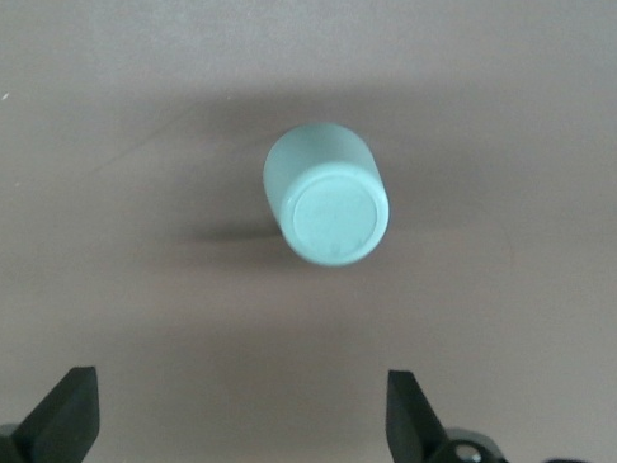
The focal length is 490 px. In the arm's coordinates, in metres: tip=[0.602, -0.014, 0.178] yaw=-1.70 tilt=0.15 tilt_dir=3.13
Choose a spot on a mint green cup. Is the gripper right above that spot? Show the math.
Mint green cup: pixel (325, 194)
Spot straight below the gripper: (256, 221)
Offset right in the picture ≈ 0.036 m
Offset up in the picture ≈ 0.039 m
Picture right, in the arm's axes = (cos(yaw), sin(yaw)) = (cos(-1.70), sin(-1.70)) = (-0.129, -0.992)
Picture up, in the arm's axes = (-sin(yaw), cos(yaw)) = (0.992, -0.129)
Move = offset right × picture right + offset up × picture up = 0.036 × (-0.129, -0.992) + 0.039 × (0.992, -0.129) = (0.034, -0.041) m
Target = tip + move = (0.602, -0.014) + (0.034, -0.041) = (0.636, -0.055) m
Length of the move = √(0.034² + (-0.041)²) = 0.053 m
Lined up (within 0.02 m)? 0.053 ≥ 0.02, so no
